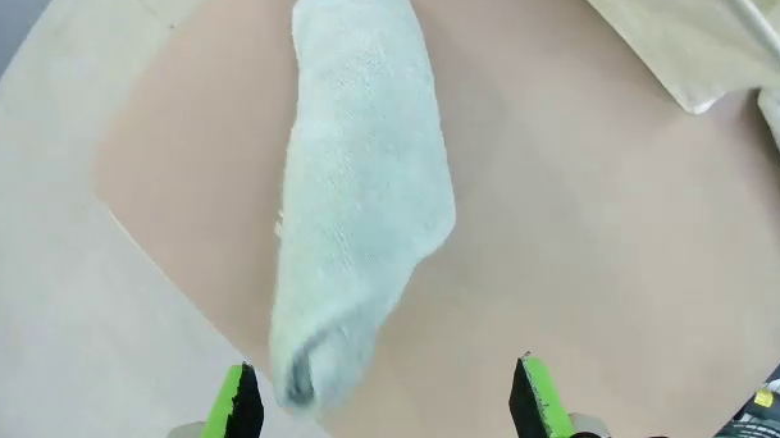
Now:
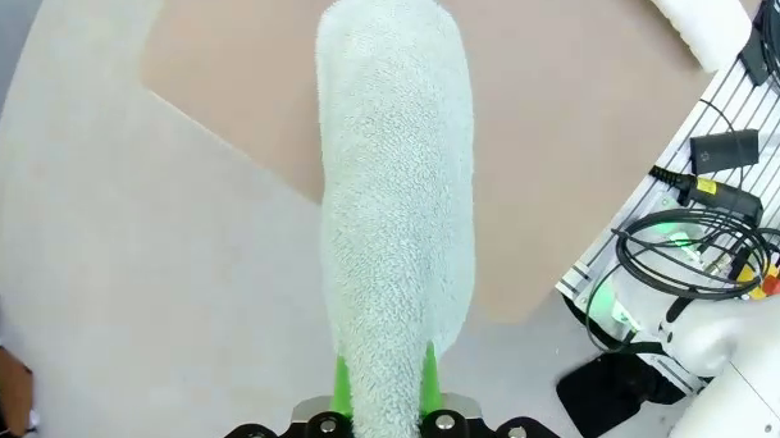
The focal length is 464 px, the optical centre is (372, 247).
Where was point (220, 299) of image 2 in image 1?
[172, 386]
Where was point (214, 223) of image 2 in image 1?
[178, 305]
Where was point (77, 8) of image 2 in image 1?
[79, 25]
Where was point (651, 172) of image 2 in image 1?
hidden
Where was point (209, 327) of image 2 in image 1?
[154, 411]
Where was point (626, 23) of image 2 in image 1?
[765, 231]
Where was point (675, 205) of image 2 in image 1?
[726, 418]
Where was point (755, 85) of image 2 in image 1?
out of view
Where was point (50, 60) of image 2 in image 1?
[39, 76]
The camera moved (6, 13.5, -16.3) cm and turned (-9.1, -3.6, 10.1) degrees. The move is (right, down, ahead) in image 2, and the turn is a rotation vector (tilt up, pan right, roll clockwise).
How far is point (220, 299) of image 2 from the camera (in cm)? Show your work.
Match in image 1: (172, 386)
Lens distortion: too large to triangulate
Estimated depth ≈ 161.2 cm
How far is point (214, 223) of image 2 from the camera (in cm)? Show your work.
Match in image 1: (178, 305)
Lens distortion: too large to triangulate
Estimated depth ≈ 151.0 cm
